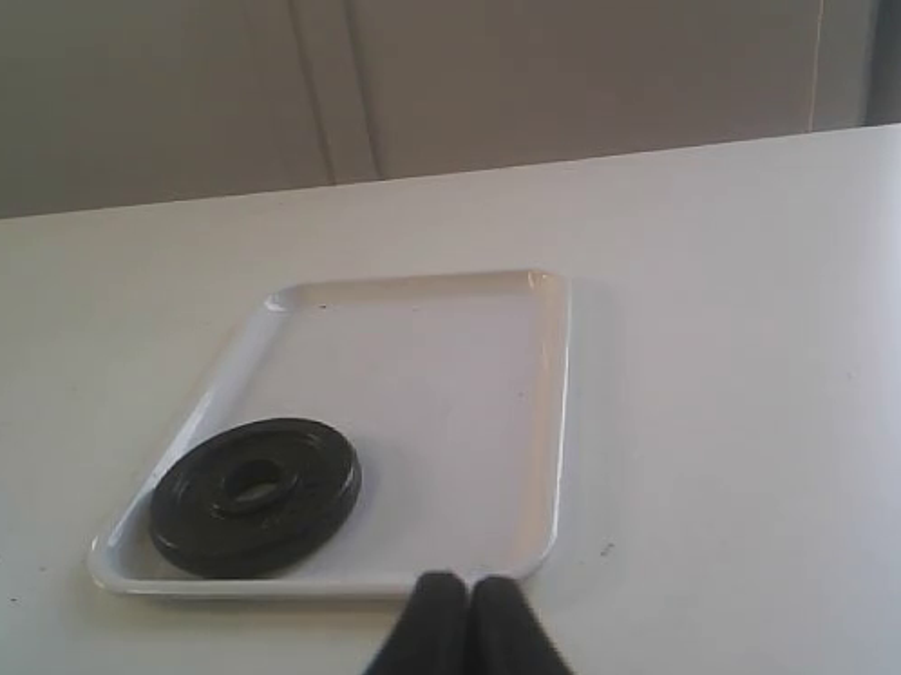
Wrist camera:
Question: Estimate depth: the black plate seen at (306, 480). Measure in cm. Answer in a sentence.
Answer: Seen from the camera, the black plate seen at (306, 480) lies at a depth of 40 cm.

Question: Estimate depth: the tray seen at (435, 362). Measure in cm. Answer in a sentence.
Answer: Seen from the camera, the tray seen at (435, 362) lies at a depth of 48 cm.

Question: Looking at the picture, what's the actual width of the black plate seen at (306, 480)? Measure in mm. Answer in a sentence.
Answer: The true width of the black plate seen at (306, 480) is 94 mm.

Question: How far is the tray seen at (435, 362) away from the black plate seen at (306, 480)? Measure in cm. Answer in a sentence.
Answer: The estimated distance from the black plate seen at (306, 480) to the tray seen at (435, 362) is 11 cm.

